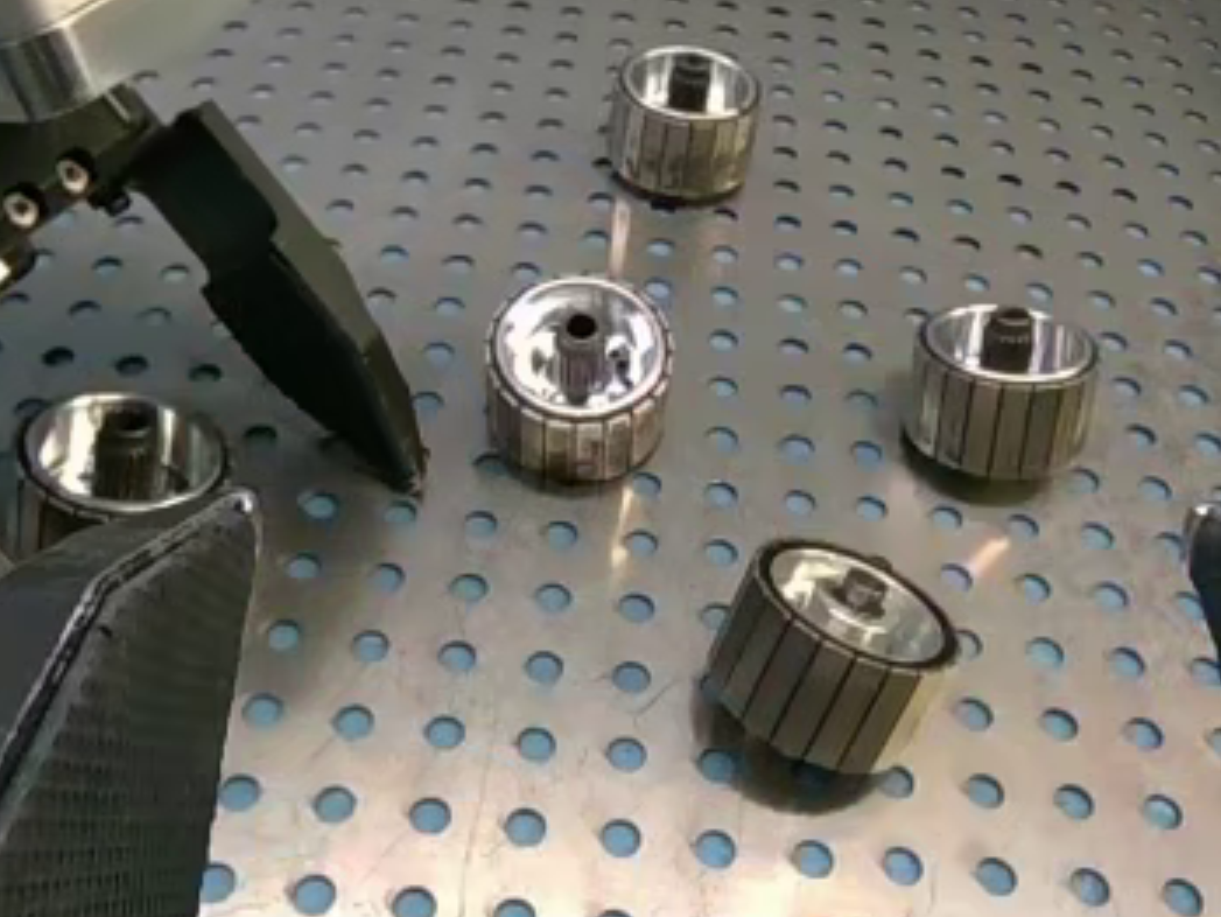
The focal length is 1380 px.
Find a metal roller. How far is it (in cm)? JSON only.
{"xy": [830, 652], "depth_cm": 20.8}
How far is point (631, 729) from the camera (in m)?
0.23
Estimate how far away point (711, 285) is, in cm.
31.4
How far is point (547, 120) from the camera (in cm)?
35.9
